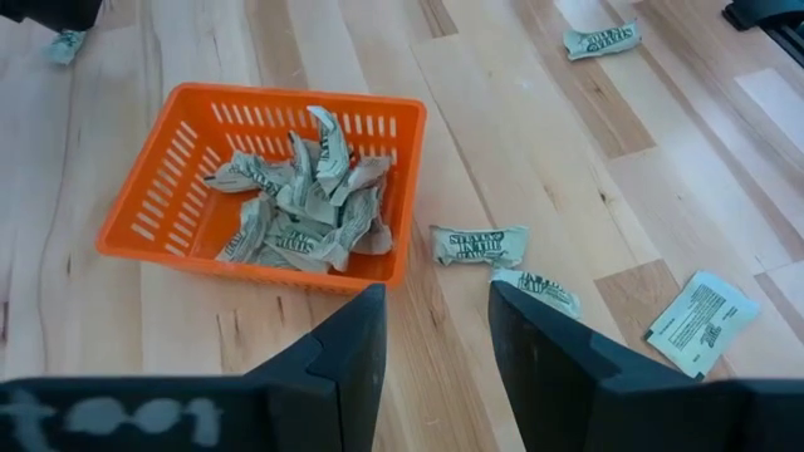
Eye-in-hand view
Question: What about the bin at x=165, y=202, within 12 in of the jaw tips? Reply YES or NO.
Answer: YES

